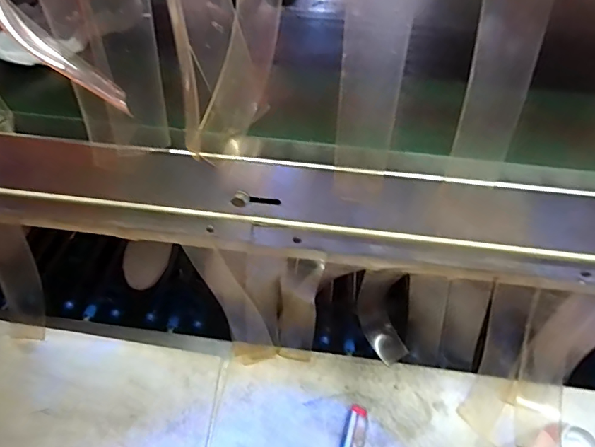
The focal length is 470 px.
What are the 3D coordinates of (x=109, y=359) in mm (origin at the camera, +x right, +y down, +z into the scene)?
(-267, 192, 652)

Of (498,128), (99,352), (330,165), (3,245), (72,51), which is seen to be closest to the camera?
(498,128)

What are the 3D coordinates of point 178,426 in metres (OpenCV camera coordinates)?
(-0.153, 0.258, 0.593)

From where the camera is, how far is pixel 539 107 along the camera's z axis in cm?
52.5

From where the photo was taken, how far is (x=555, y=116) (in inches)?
20.43

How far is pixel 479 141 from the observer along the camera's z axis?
0.405 meters

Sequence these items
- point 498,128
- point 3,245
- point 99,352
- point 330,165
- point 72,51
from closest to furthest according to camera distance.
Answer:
1. point 498,128
2. point 330,165
3. point 72,51
4. point 99,352
5. point 3,245

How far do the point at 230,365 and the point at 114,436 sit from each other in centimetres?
16.8

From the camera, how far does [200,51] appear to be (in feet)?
1.390

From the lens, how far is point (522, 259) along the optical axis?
50.5 cm

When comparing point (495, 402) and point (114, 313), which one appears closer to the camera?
point (495, 402)

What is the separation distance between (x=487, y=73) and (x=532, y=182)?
0.437 feet

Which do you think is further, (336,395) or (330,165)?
(336,395)

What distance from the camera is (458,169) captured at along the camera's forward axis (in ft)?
1.472

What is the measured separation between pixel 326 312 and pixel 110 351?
13.00 inches

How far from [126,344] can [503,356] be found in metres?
0.509

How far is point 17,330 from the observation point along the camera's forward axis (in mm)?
665

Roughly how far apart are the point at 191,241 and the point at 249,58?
0.768 feet

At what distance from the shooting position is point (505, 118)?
1.251 ft

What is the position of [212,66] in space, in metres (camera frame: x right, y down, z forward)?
(-0.080, -0.145, 0.434)

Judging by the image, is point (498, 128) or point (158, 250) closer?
point (498, 128)

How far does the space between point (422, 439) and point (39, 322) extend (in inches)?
21.80

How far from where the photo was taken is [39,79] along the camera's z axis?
579 millimetres
